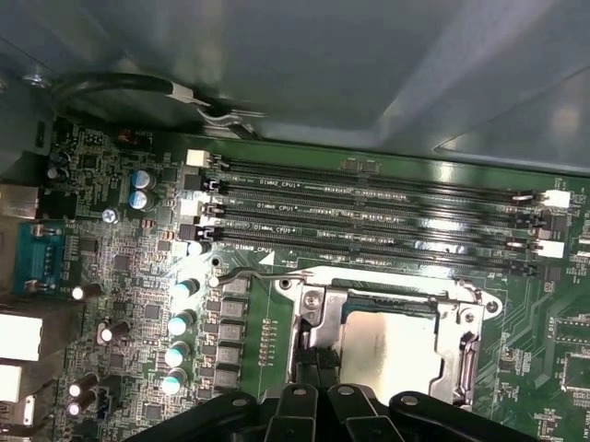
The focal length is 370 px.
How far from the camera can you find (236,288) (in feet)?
0.526

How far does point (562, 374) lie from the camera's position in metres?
0.167

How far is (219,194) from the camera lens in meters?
0.161

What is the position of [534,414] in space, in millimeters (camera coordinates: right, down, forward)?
(111, 88, 167)

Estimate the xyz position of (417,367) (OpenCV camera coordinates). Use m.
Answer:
(0.054, 0.063, 0.159)

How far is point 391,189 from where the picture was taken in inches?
6.46

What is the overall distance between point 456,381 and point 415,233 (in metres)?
0.068

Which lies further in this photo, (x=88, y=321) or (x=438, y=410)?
(x=88, y=321)

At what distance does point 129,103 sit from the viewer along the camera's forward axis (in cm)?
13.2

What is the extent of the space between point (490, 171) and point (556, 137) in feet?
0.139

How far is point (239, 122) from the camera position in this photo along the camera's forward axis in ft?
0.482

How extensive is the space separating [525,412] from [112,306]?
19.8 centimetres

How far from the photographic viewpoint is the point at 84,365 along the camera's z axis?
16.8cm

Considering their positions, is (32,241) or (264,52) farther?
(32,241)

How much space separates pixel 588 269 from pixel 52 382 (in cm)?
25.0

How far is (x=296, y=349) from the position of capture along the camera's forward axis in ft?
0.519

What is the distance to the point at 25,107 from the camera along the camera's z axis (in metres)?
0.116

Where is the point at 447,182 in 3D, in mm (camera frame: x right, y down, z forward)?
(69, -19, 164)

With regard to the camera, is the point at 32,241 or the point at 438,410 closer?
the point at 438,410

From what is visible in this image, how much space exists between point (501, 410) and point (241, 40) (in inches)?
7.40

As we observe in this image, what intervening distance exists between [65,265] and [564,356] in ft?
0.770
